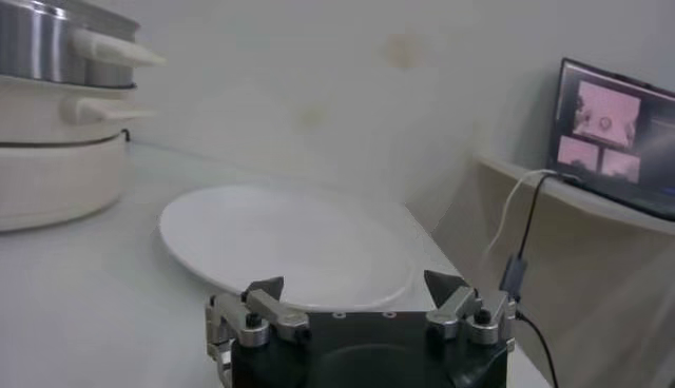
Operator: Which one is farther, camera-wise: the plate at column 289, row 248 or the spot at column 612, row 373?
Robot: the spot at column 612, row 373
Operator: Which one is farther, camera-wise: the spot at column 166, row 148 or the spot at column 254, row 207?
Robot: the spot at column 166, row 148
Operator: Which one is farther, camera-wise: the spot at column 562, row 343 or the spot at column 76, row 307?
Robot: the spot at column 562, row 343
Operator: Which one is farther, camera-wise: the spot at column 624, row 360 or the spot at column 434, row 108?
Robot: the spot at column 624, row 360
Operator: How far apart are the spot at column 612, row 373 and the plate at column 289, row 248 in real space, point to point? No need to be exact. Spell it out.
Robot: one hundred ten centimetres
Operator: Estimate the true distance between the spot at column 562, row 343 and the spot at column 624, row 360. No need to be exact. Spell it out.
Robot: twenty-two centimetres
